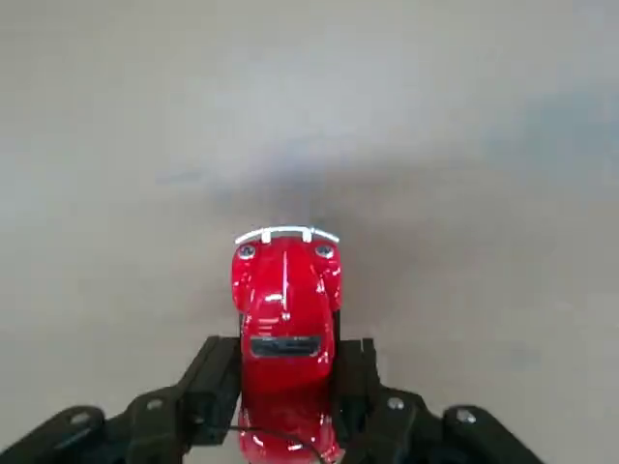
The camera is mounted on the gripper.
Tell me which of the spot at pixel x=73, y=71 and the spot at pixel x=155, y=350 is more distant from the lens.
The spot at pixel x=155, y=350.
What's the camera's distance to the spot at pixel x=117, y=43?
0.260 meters.
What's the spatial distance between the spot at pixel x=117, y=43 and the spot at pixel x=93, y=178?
0.098 meters.
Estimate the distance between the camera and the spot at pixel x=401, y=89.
0.268 meters.
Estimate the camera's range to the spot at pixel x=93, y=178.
0.280 meters.
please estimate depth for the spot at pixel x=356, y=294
0.303 meters.
